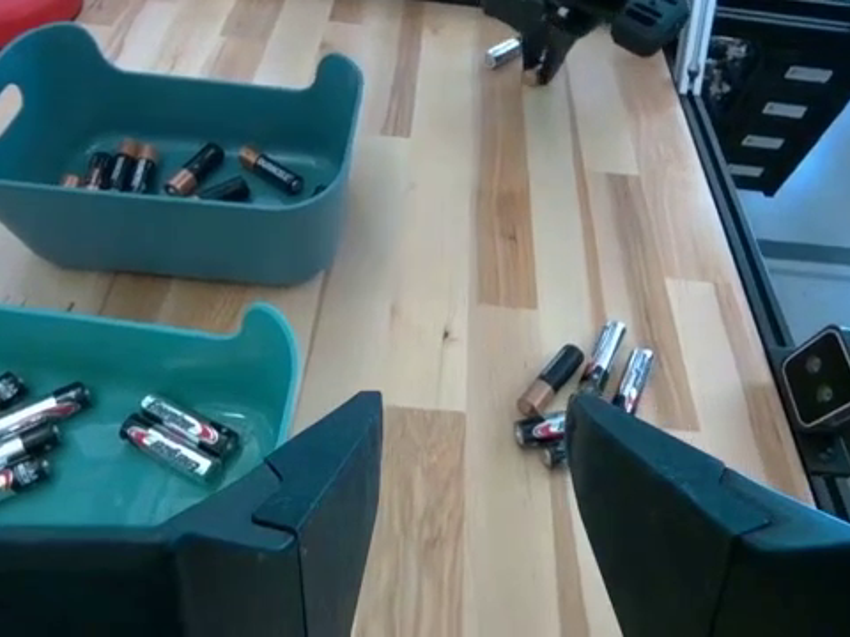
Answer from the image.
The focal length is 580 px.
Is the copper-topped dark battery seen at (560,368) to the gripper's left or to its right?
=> right
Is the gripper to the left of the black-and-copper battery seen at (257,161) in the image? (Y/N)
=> N
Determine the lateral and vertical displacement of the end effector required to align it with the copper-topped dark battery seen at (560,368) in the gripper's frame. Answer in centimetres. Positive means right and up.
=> [6, -8]
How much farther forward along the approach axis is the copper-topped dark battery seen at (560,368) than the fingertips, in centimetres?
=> 19
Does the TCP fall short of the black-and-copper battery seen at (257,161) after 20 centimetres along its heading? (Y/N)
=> Y
